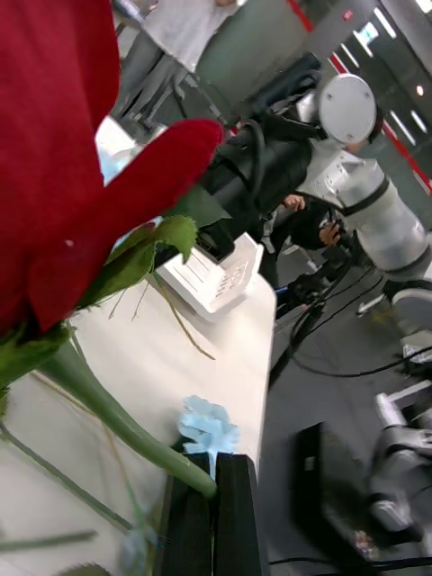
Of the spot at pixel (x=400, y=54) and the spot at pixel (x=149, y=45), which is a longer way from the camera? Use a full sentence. In this photo, of the spot at pixel (x=400, y=54) and the spot at pixel (x=149, y=45), the more distant one is the spot at pixel (x=400, y=54).
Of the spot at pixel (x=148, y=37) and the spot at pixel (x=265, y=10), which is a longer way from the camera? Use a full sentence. In this photo, of the spot at pixel (x=148, y=37) and the spot at pixel (x=265, y=10), the more distant one is the spot at pixel (x=265, y=10).
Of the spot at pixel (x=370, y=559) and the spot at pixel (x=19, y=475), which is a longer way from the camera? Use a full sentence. In this photo, of the spot at pixel (x=370, y=559) and the spot at pixel (x=19, y=475), the more distant one is the spot at pixel (x=370, y=559).
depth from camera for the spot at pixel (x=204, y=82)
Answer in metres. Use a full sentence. Seen from the camera, the spot at pixel (x=204, y=82) lies at a depth of 5.23 m.
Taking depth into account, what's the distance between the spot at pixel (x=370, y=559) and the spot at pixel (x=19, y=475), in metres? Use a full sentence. The estimated distance from the spot at pixel (x=19, y=475) to the spot at pixel (x=370, y=559) is 1.96 m.
